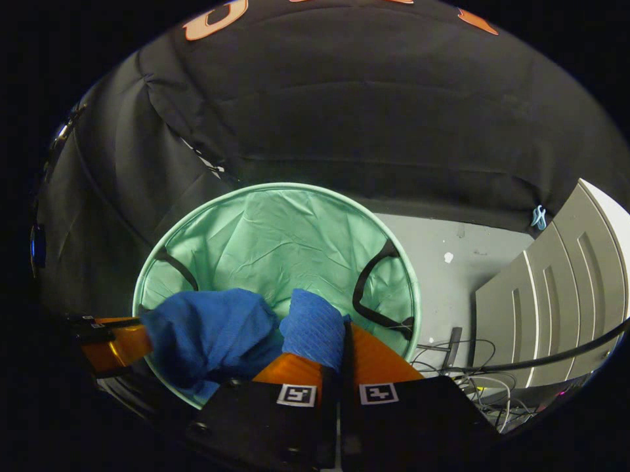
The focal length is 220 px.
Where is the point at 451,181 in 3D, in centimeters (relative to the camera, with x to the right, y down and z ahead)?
(59.2, -27.7, 75.3)

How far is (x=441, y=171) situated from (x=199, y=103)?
108.3cm

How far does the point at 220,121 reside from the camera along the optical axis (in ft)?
2.336

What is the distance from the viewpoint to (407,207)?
0.937 m

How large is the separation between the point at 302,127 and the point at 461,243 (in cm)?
88.9

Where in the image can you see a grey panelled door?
(556, 308)

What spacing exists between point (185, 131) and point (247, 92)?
0.399m

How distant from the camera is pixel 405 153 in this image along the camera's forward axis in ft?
2.307

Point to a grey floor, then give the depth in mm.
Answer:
(457,242), 803 mm

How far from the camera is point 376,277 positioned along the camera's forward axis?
0.939 feet

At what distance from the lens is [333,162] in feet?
2.728

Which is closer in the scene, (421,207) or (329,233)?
(329,233)

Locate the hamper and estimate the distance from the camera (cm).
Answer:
(280, 187), 34.4 cm

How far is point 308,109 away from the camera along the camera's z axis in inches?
24.81

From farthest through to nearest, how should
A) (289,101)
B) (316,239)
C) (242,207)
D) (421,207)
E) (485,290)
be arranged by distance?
1. (421,207)
2. (289,101)
3. (485,290)
4. (316,239)
5. (242,207)

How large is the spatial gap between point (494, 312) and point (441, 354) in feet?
0.846

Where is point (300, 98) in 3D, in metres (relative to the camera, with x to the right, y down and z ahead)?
(-0.064, -0.546, 0.587)

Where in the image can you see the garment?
[208,334]

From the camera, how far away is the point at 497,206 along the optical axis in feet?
2.537

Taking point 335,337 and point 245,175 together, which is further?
point 245,175

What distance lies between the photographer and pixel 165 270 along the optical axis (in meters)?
0.274
